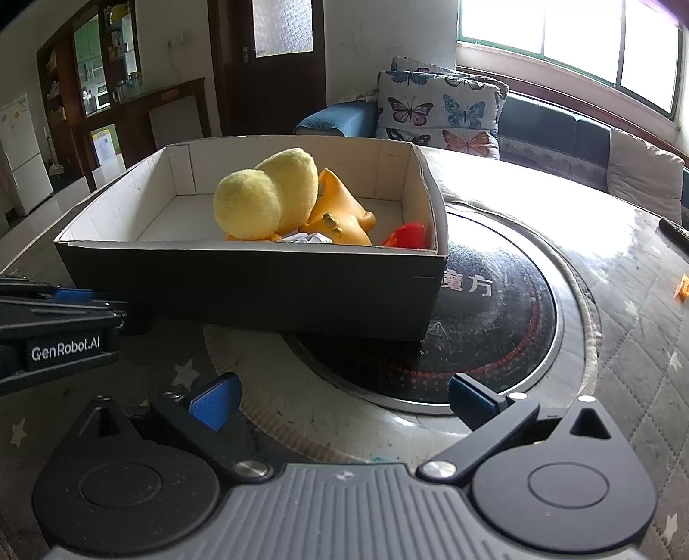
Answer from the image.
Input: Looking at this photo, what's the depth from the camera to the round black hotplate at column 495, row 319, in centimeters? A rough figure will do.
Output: around 21 centimeters
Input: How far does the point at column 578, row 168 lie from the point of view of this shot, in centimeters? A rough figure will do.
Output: around 131 centimeters
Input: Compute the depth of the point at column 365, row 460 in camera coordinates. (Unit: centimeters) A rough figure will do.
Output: around 14 centimeters
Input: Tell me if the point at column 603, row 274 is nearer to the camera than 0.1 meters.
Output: no
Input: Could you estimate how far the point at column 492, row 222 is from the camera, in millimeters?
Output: around 308 millimeters
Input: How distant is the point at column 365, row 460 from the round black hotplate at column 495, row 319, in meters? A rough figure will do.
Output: around 0.14 meters
